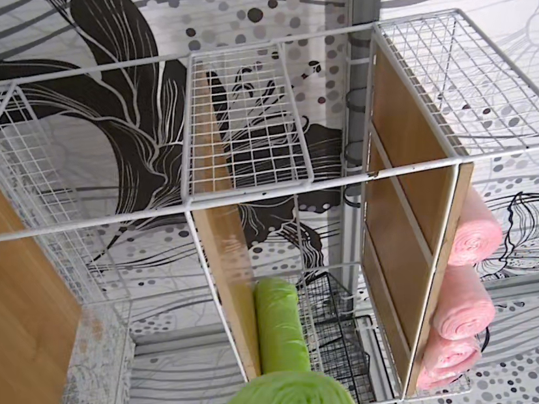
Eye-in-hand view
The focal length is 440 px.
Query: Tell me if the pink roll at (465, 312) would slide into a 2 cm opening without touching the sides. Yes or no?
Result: no
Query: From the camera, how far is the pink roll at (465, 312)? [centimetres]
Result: Estimated at 36.4 cm.
